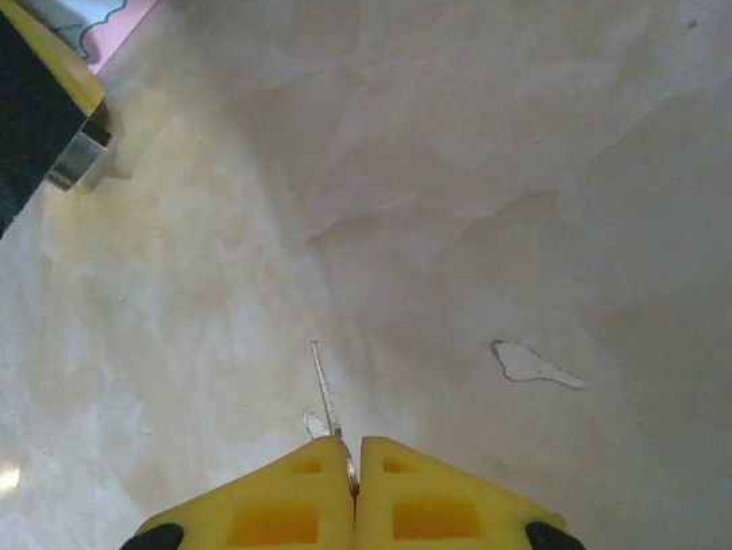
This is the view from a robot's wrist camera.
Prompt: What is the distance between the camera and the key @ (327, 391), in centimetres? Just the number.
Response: 12.2

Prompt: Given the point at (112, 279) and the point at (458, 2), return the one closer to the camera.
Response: point at (458, 2)

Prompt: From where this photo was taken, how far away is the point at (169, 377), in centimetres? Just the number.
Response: 15.8

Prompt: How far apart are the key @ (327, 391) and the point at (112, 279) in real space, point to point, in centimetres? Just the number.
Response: 9.8

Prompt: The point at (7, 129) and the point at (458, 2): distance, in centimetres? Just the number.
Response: 10.9

